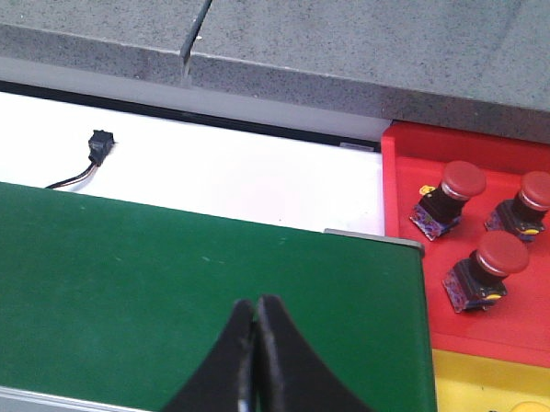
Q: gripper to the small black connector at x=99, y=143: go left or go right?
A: left
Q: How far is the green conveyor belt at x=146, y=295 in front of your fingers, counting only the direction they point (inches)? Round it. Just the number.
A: 7
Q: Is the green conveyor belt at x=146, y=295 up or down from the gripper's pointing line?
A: down
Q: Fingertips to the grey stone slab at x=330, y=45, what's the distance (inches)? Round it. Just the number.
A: 16
